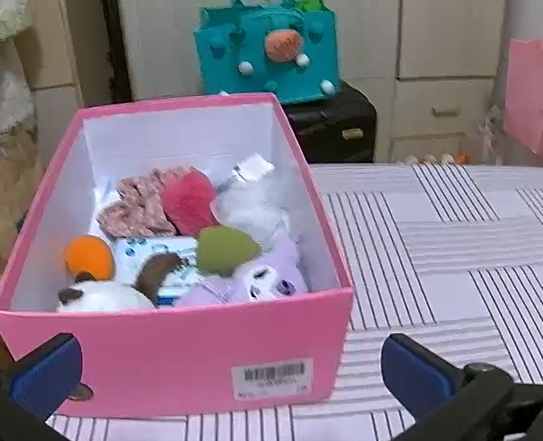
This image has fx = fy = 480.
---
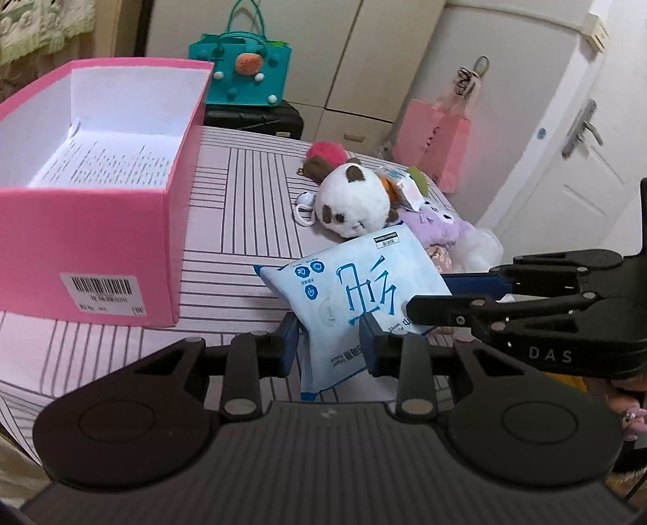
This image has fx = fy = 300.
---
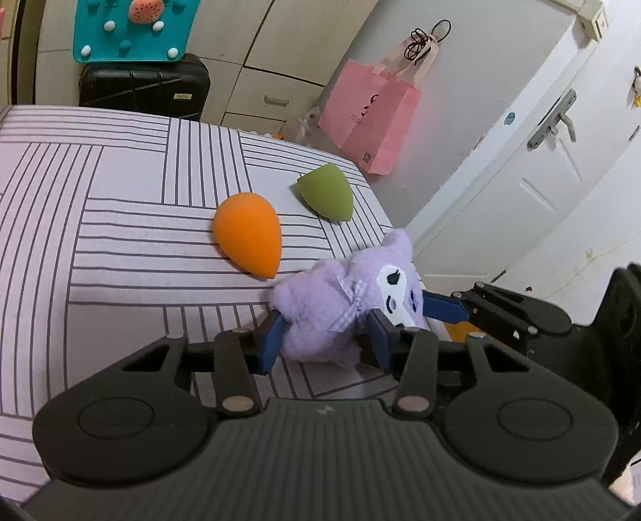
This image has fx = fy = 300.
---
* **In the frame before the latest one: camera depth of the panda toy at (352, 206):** 25.0 centimeters
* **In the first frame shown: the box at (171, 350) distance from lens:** 25.0 centimeters
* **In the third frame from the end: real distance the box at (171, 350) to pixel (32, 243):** 13.0 centimeters
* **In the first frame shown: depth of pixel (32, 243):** 29.4 centimeters
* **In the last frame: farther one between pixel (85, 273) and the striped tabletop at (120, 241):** the striped tabletop at (120, 241)
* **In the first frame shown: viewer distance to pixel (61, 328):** 22.9 centimeters
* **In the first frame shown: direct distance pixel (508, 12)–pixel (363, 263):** 113.1 centimeters
